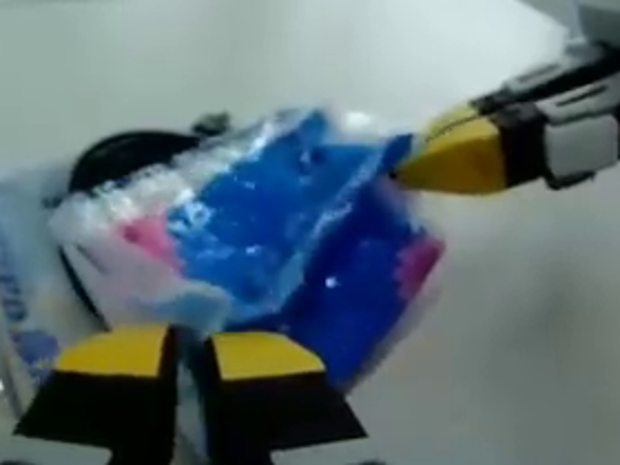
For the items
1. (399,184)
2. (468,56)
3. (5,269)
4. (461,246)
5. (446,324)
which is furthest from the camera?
(468,56)

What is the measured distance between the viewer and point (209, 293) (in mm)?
124

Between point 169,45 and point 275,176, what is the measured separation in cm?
22.7

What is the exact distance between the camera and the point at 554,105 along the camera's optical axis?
6.96 inches

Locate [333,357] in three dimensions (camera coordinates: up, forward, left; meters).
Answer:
(-0.043, 0.159, -0.010)

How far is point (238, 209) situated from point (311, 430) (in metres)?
0.10

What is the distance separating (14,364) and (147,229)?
0.209 feet

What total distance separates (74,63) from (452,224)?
10.89 inches

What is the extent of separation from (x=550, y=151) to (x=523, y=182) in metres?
0.02

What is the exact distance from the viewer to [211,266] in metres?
0.14

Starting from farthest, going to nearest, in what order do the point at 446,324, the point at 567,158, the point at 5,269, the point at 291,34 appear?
1. the point at 291,34
2. the point at 446,324
3. the point at 567,158
4. the point at 5,269

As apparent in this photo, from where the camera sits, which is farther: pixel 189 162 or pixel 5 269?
pixel 189 162

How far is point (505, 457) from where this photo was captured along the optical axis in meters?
0.18

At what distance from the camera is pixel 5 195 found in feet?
0.54

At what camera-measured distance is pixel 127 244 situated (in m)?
0.13

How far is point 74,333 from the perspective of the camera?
0.15 m

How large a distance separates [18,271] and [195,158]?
0.08m

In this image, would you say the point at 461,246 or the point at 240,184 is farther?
the point at 461,246

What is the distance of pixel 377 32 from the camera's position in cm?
54.0

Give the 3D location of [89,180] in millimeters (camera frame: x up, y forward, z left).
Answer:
(20, 181, 92)

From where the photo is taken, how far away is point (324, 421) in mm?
82

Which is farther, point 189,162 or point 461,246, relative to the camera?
point 461,246

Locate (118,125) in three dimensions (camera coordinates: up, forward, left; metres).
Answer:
(0.060, 0.248, 0.109)
